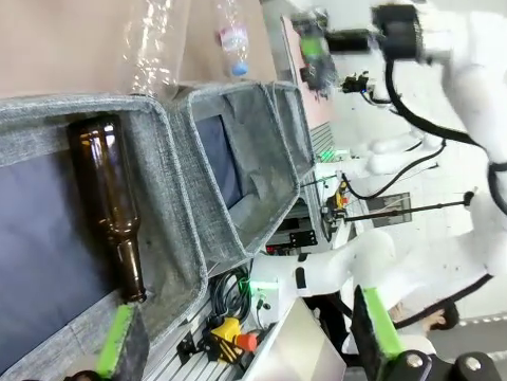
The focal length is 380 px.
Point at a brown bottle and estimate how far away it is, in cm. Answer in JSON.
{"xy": [96, 138], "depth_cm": 34.4}
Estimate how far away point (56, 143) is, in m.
0.339
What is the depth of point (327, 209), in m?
2.137
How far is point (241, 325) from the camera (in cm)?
91.3
